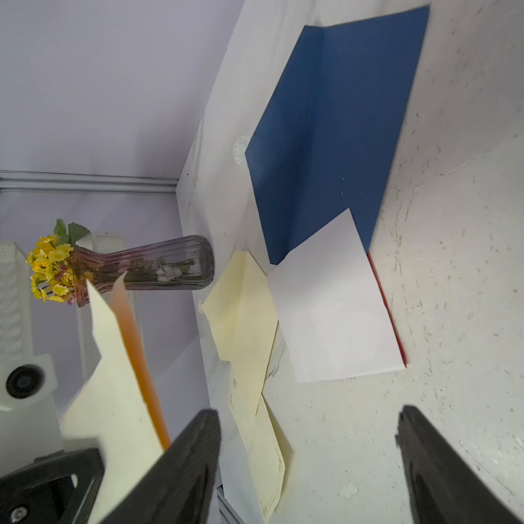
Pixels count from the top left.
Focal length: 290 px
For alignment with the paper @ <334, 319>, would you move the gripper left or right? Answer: right
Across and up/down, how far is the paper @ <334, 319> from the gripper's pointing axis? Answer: 2.6 cm right, 8.7 cm down
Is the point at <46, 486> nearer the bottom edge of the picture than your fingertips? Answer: yes
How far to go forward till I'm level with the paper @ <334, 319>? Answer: approximately 16.2 cm
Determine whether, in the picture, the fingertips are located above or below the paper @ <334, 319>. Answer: below
